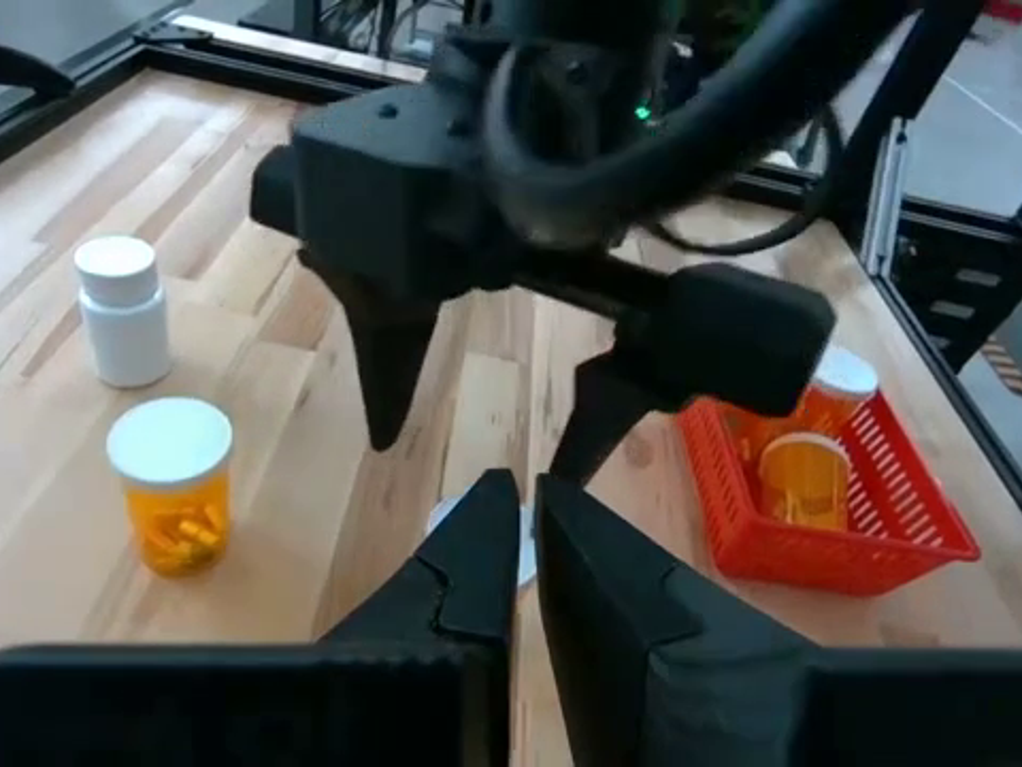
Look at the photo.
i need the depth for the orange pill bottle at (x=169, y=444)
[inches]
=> 10.2 in.
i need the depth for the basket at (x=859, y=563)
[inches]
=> 12.7 in.
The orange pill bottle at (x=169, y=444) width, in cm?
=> 3.9 cm.
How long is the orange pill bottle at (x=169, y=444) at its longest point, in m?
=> 0.076 m.
